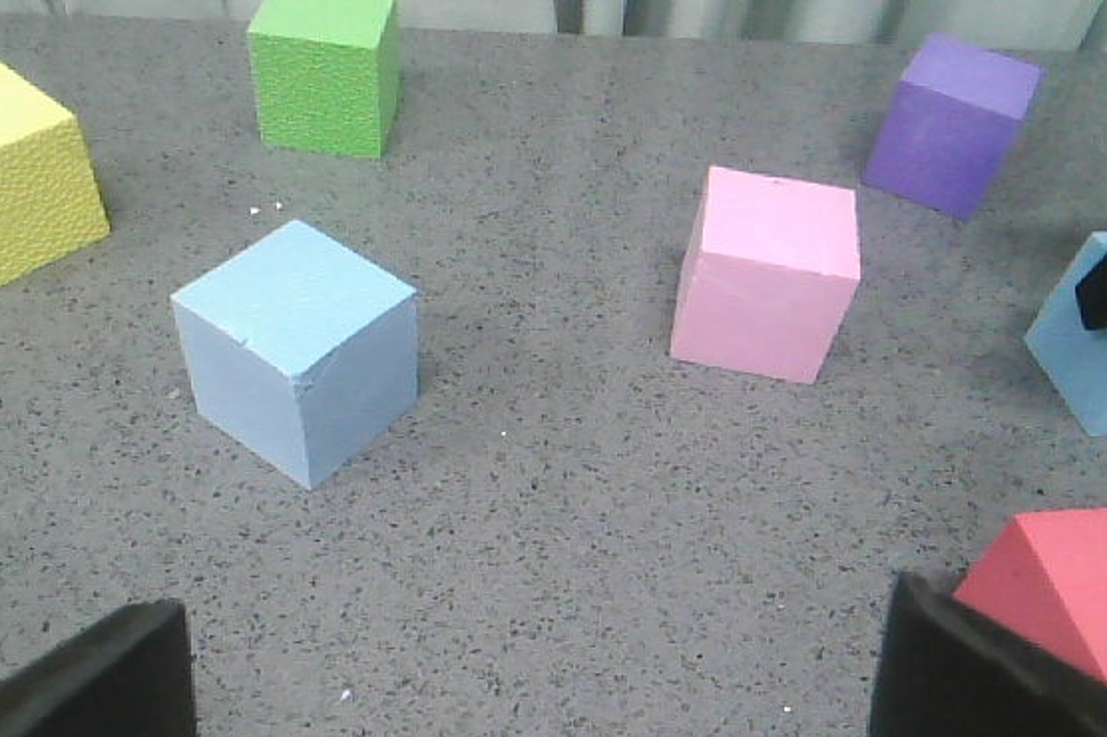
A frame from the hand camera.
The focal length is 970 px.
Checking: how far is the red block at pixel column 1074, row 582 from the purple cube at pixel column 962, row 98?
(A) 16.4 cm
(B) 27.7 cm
(B) 27.7 cm

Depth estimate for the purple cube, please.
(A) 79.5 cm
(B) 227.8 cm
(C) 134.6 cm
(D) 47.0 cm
(D) 47.0 cm

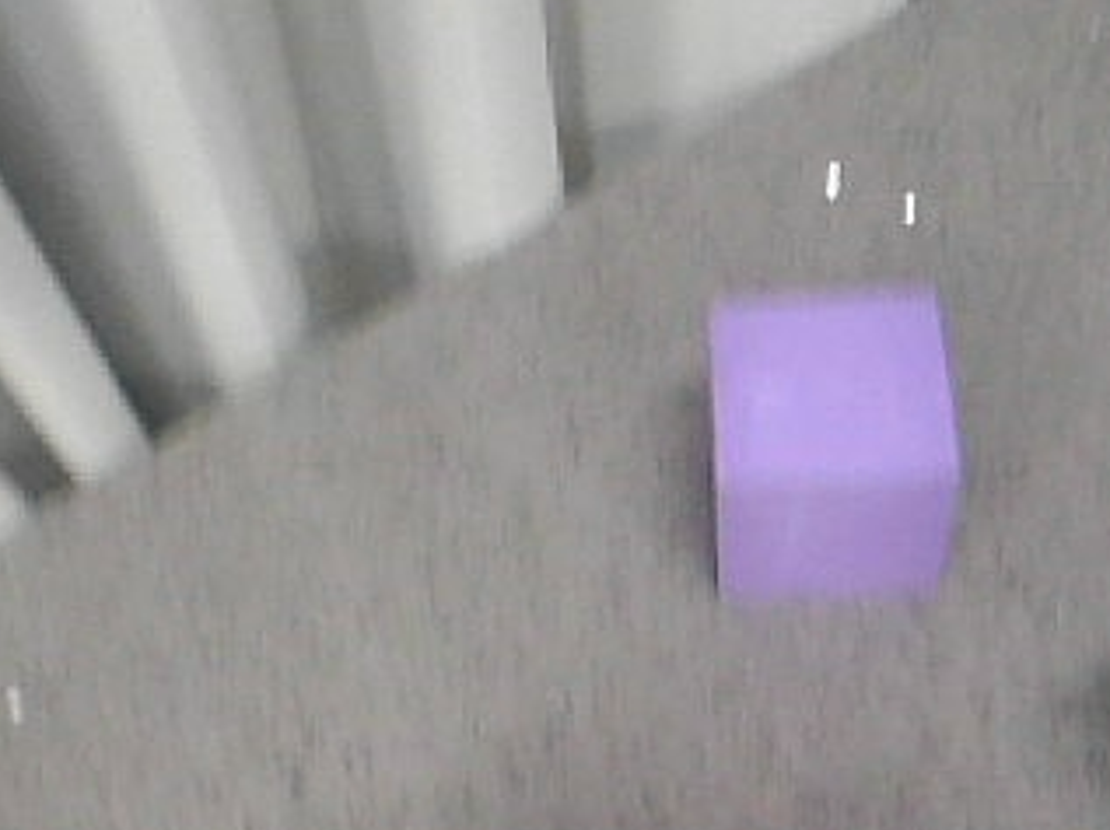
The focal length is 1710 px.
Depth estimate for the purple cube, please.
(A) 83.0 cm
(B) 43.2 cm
(B) 43.2 cm

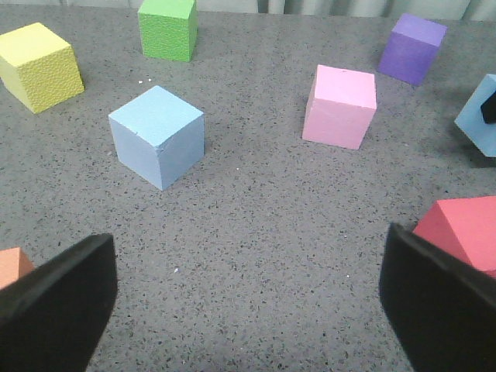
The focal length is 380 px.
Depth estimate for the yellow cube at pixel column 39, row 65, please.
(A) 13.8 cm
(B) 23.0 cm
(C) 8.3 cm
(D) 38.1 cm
(D) 38.1 cm

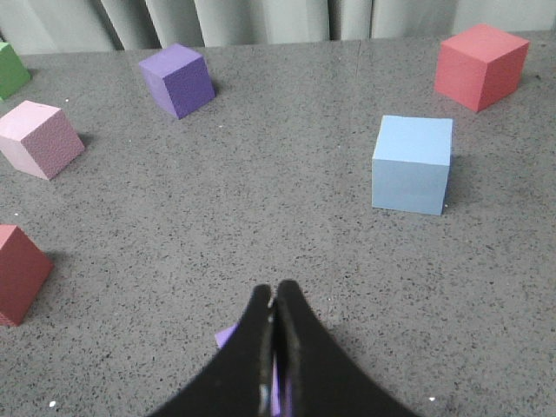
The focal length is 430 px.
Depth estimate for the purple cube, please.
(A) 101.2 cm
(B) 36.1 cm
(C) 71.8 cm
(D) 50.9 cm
(D) 50.9 cm

